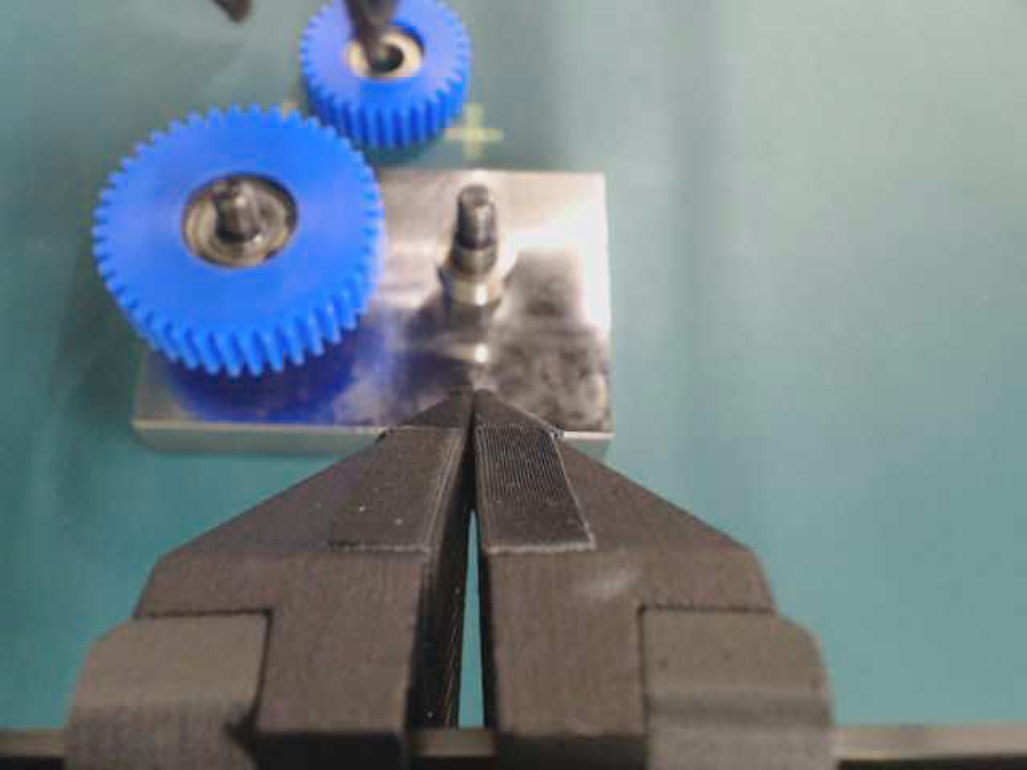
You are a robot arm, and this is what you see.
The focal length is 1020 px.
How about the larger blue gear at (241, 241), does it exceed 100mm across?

No.

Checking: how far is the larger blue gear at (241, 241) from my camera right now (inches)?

11.0in from the camera.

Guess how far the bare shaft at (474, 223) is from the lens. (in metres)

Estimated at 0.269m.

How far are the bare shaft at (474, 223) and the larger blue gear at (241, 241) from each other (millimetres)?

It comes to 65mm.

